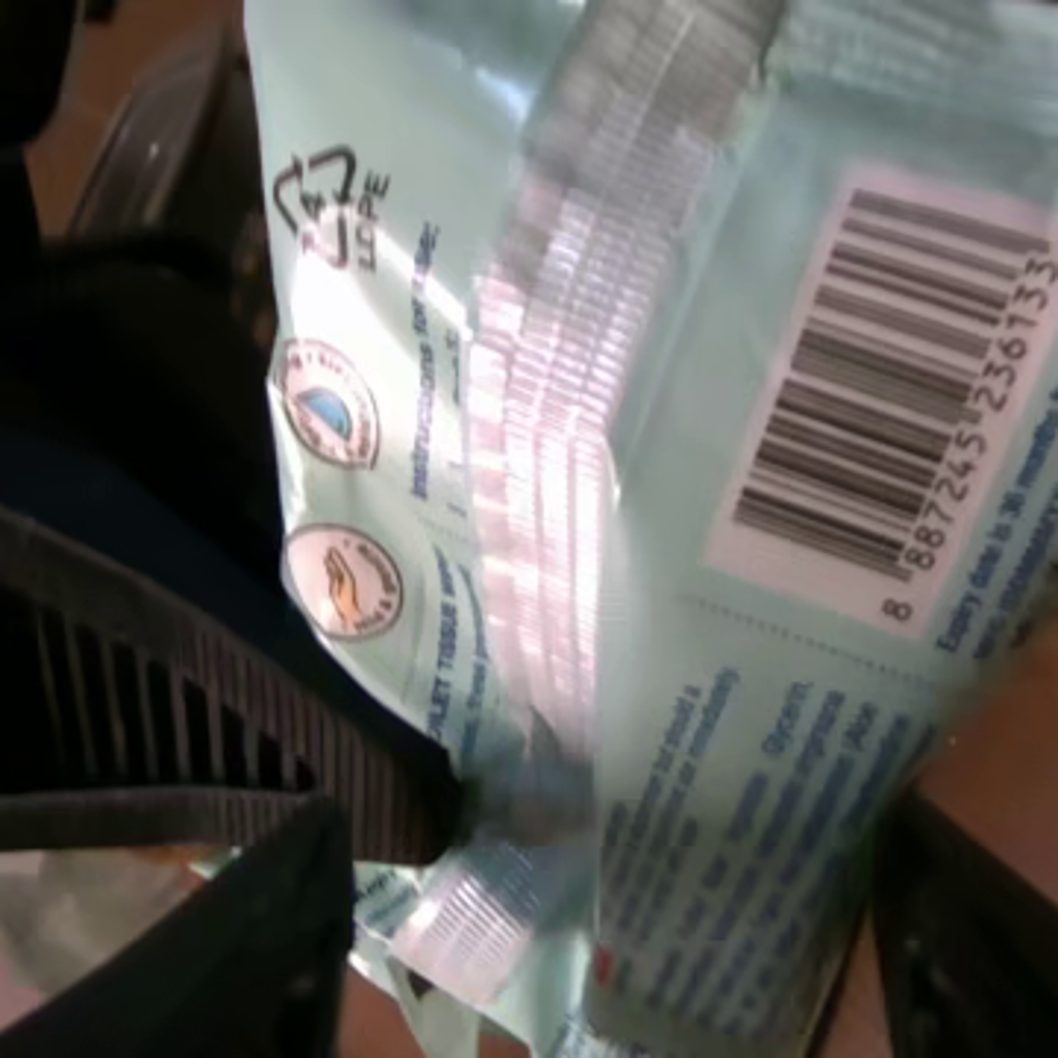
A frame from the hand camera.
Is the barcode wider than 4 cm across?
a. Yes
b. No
b
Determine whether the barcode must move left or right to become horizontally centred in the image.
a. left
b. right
a
